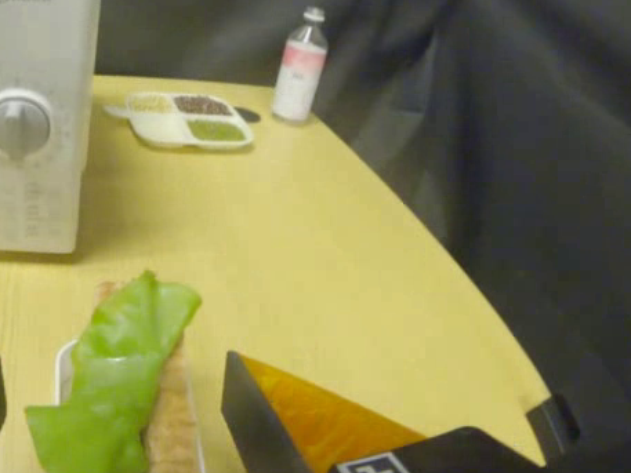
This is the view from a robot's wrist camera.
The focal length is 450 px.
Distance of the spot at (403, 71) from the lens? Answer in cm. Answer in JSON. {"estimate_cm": 87.0}
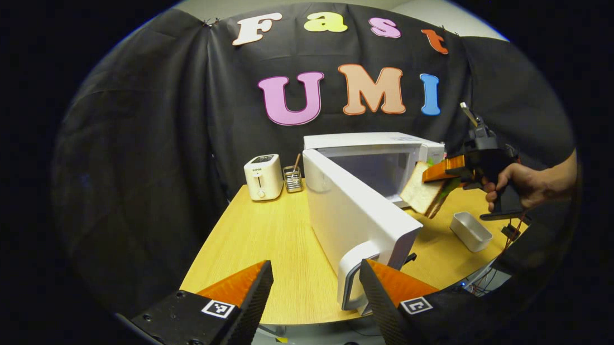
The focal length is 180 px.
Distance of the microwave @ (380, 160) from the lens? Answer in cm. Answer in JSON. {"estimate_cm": 56.2}
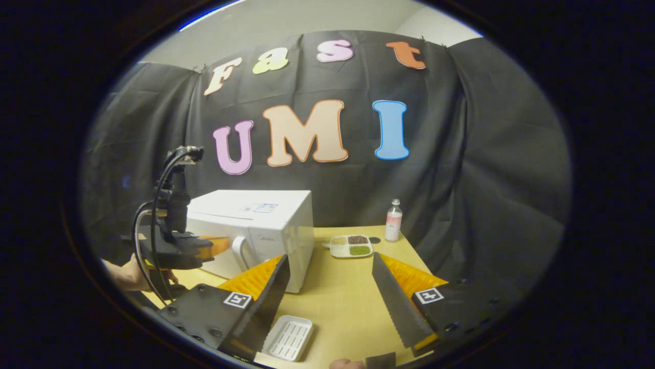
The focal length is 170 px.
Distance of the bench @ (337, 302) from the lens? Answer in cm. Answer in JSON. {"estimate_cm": 31.8}
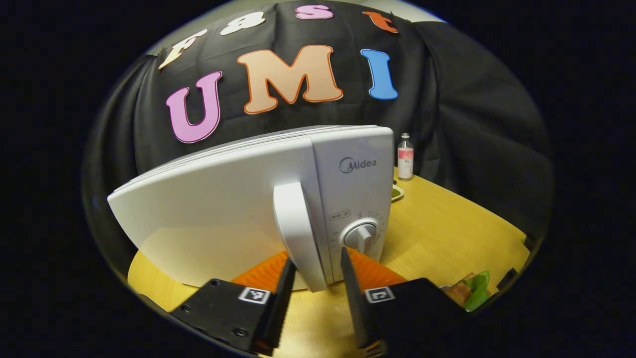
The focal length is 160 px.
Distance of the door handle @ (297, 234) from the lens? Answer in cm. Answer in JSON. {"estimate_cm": 9.8}
